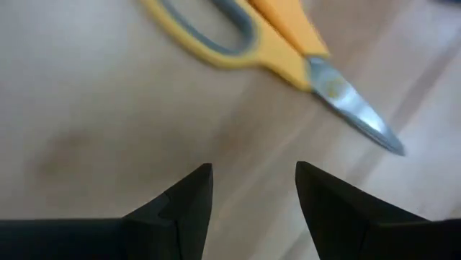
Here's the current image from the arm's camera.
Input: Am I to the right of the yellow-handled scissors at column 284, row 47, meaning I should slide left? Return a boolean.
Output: false
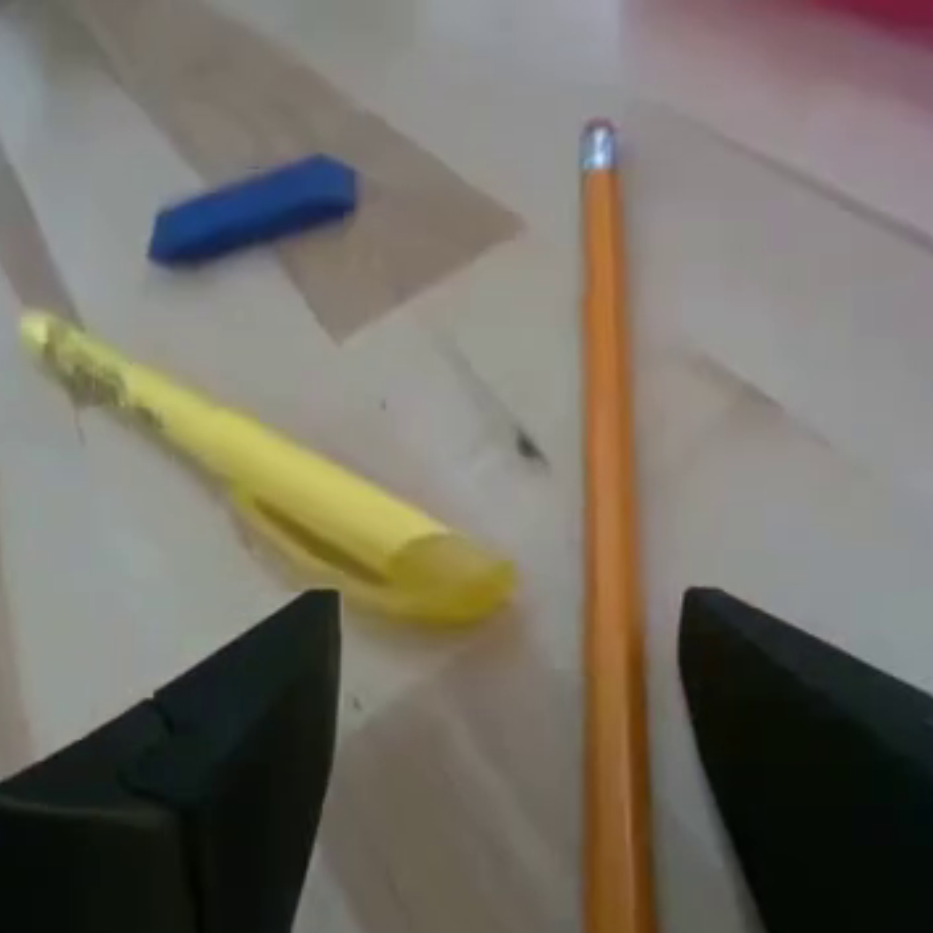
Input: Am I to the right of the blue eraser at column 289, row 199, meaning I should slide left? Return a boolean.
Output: true
